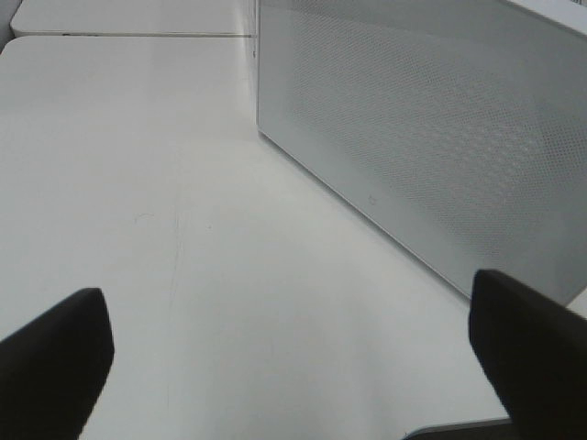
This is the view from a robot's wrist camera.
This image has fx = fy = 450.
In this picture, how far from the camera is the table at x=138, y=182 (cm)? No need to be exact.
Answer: About 48 centimeters
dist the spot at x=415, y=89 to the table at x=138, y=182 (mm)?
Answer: About 298 millimeters
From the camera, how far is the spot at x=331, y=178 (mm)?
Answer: About 474 millimeters
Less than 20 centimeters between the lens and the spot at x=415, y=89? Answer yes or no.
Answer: No
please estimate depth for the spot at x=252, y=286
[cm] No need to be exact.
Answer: About 41 centimeters
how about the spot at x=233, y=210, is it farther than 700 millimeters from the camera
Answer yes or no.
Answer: No
